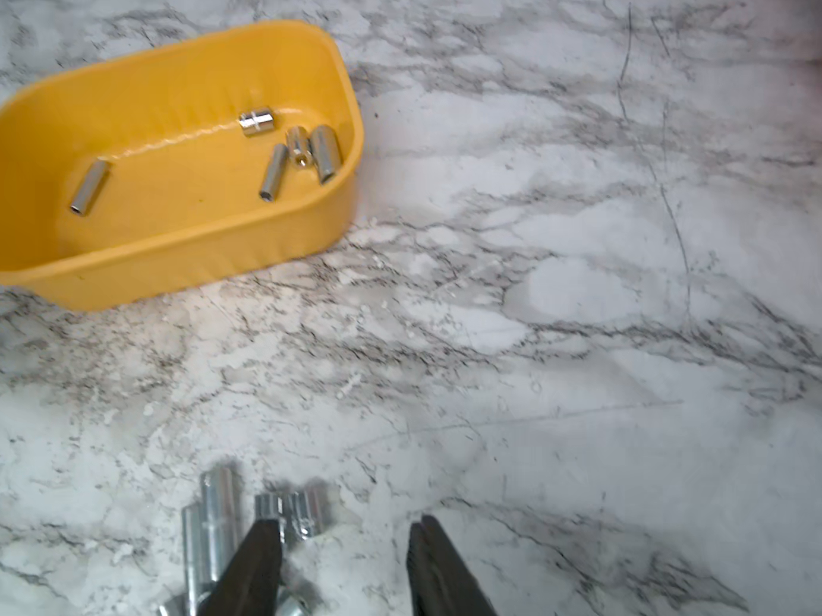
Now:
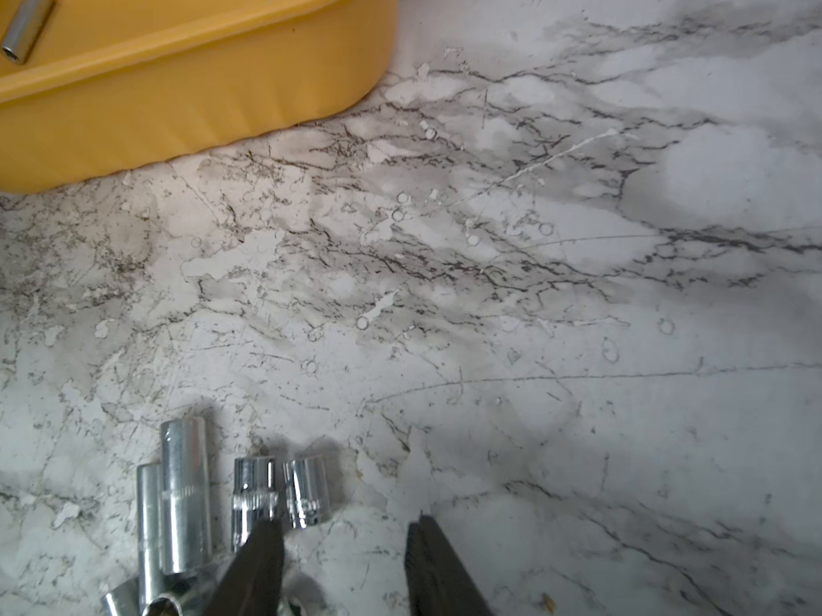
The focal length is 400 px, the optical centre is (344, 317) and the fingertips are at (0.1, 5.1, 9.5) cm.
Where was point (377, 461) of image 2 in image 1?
[354, 492]
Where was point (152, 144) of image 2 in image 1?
[190, 277]
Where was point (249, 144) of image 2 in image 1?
[256, 272]
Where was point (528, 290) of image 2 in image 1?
[448, 367]
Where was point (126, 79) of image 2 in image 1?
[184, 245]
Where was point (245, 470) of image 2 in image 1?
[262, 502]
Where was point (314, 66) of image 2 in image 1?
[303, 230]
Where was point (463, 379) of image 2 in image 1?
[410, 430]
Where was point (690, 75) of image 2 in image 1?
[540, 226]
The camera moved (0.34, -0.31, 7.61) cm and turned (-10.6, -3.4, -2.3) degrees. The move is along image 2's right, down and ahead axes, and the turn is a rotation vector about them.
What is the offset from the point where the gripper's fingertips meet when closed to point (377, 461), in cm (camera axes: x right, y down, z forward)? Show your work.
Same point in image 1: (354, 492)
Lens distortion: small, but non-square pixels can throw off triangulation
Estimated depth ~ 14.8 cm
Right of the camera ~ 1.2 cm
Down from the camera ~ 5.0 cm
From the fingertips = (right, down, depth) - fingertips = (1.2, 5.0, 14.8) - (0.1, 5.1, 9.5) = (1.1, -0.1, 5.3) cm
Is that point where the fingertips would close? no
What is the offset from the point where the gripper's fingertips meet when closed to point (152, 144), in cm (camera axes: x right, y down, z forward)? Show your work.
Same point in image 1: (190, 277)
Lens distortion: small
With the camera's turn undone = (190, 277) rotated by (10.6, 3.4, 2.3) degrees = (215, 196)
Shift in x = 215 - 152 = 63 px
Pixels from centre = 215 - 344 = -129 px
Depth = (focal length * move right - pixels from centre * move ahead) / shift = (400 * 0.34 - (-129) * 7.61) / 63 = (136 - (-981.69)) / 63 = 1117.69 / 63 = 17.7 cm
Right of the camera ~ -8.5 cm
Down from the camera ~ -7.2 cm
From the fingertips = (right, down, depth) - fingertips = (-8.5, -7.2, 17.7) - (0.1, 5.1, 9.5) = (-8.6, -12.3, 8.2) cm
Is that point where the fingertips would close? no
